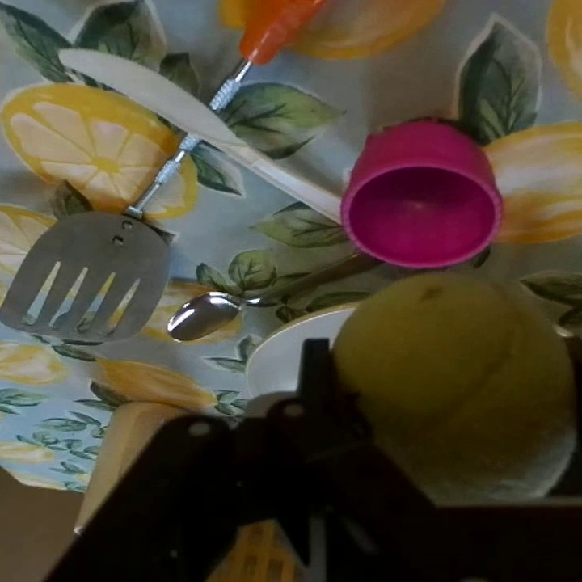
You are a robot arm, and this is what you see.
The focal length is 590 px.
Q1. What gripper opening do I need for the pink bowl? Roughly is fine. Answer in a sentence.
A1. It's about 2 inches across.

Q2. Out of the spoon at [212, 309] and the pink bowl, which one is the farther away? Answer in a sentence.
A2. The spoon is further away.

